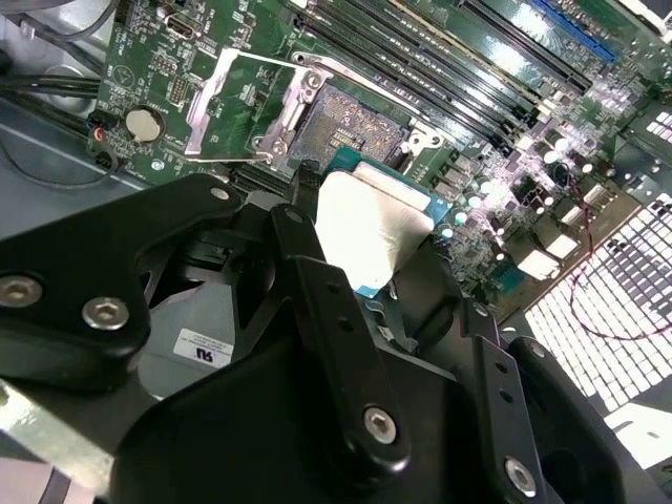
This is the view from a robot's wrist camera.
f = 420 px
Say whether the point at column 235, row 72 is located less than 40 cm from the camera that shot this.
Yes
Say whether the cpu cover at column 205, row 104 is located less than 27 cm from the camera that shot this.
Yes
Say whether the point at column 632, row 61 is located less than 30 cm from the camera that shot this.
Yes
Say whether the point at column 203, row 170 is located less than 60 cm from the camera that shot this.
Yes
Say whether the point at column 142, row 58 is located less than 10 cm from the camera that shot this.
No
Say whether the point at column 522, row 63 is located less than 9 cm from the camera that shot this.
No
